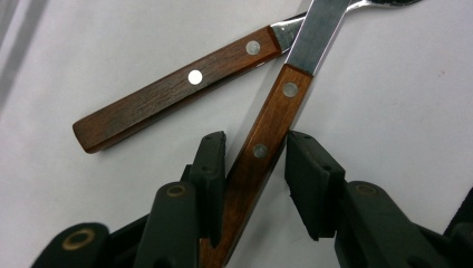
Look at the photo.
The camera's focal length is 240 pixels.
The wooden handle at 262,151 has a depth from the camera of 0.090 m.
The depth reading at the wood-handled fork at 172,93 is 0.104 m.
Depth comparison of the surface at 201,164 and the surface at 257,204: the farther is the surface at 257,204.
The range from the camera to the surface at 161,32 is 0.111 m.
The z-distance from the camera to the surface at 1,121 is 0.120 m.
